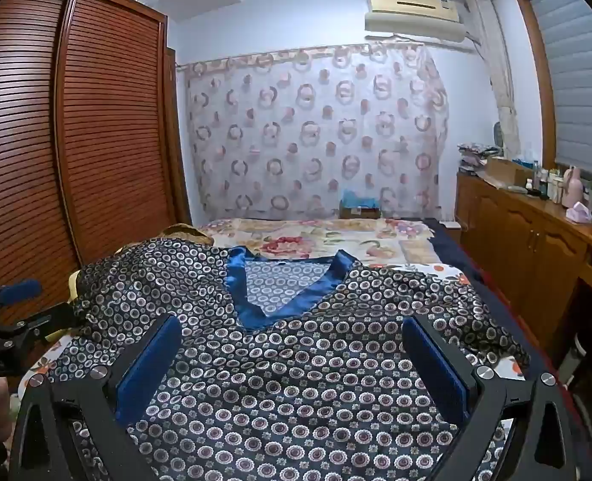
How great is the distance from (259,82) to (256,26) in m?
0.577

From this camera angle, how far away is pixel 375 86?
1.778 metres

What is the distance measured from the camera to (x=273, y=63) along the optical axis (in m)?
1.830

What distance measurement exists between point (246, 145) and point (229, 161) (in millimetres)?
209

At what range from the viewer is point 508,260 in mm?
1207

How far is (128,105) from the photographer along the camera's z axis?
952 mm

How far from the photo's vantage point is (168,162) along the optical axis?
1319 millimetres

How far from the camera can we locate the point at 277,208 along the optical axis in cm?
226.5

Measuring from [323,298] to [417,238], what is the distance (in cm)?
101.3

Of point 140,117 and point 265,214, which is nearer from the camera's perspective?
point 140,117

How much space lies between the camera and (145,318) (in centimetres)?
35.3

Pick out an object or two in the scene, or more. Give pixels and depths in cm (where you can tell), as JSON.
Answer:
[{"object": "wooden wardrobe", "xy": [59, 130]}, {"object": "collar", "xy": [259, 313], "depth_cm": 35.5}, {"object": "floral bedspread", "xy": [336, 241], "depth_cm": 126.1}, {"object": "cluttered wooden cabinet", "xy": [549, 228]}]

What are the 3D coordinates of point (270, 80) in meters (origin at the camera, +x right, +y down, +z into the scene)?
(-0.209, -1.318, 1.890)

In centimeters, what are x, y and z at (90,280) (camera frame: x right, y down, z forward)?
(-39.0, 7.6, 38.7)

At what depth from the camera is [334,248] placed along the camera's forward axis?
46.80 inches

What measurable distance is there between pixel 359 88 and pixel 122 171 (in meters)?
1.772

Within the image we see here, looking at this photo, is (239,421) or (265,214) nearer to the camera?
(239,421)

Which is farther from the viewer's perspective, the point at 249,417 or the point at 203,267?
the point at 203,267
